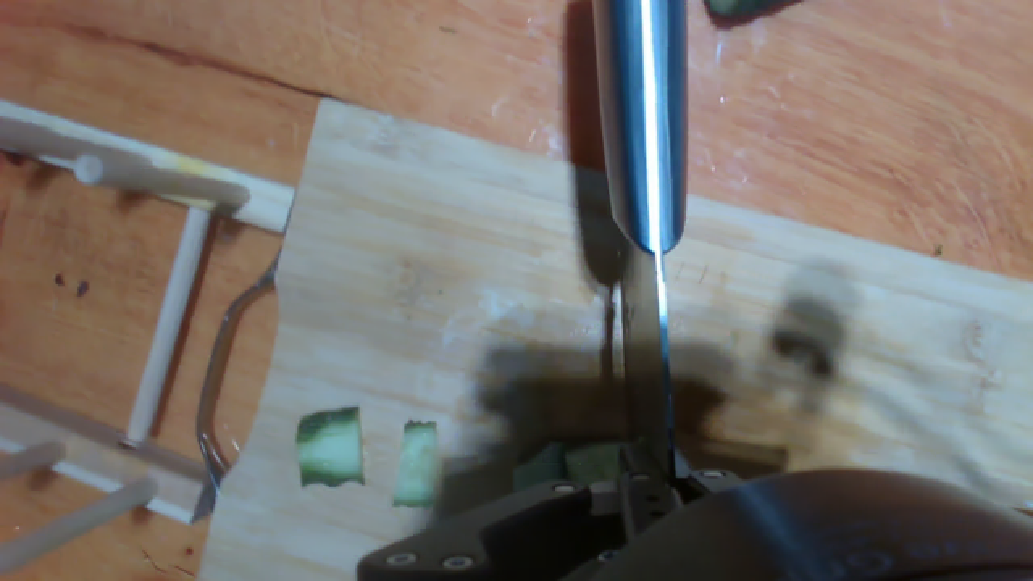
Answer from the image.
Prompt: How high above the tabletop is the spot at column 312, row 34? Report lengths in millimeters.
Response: 0 millimetres

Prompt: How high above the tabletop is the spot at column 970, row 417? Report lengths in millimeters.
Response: 16 millimetres

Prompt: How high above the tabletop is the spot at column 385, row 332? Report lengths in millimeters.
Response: 17 millimetres

